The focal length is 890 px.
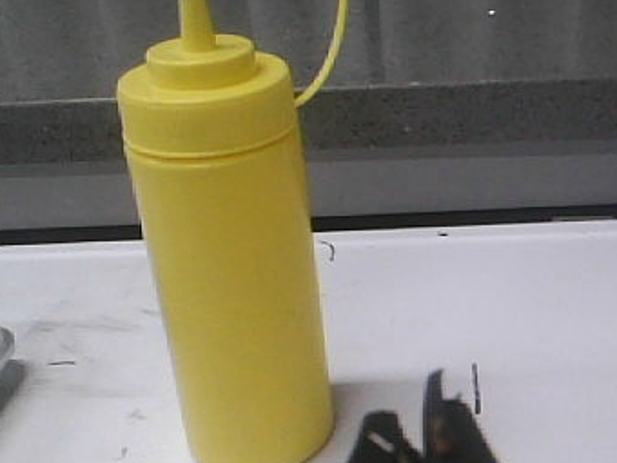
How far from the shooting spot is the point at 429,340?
1.476 ft

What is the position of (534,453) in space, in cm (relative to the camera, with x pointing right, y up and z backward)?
(9.4, -9.3, -36.7)

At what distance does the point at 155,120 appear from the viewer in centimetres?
30.4

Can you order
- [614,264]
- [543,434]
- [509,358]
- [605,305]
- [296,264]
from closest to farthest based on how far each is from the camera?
[296,264]
[543,434]
[509,358]
[605,305]
[614,264]

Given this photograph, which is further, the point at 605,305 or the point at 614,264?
the point at 614,264

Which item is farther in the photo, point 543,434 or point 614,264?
point 614,264

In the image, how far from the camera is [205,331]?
0.339 metres

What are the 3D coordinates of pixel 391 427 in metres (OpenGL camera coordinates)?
(0.011, -0.025, -0.113)

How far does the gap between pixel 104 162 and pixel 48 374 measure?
15.8 centimetres

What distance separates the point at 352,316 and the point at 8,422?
0.564ft

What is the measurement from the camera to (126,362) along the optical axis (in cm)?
46.2

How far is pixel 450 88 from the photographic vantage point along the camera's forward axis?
51.1 cm

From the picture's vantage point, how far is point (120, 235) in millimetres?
596

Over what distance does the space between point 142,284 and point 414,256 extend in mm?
159

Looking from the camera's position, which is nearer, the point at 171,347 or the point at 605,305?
the point at 171,347

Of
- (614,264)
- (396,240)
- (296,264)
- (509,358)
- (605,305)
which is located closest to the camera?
(296,264)

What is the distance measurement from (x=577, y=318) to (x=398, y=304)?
0.096 meters

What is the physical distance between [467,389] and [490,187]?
177 mm

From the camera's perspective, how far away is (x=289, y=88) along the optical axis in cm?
32.1

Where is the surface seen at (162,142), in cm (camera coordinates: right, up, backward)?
(-4.8, 3.0, -30.6)

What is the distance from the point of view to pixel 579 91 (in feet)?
1.644

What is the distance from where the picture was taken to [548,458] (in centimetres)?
36.2

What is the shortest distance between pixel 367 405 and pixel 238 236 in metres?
0.128
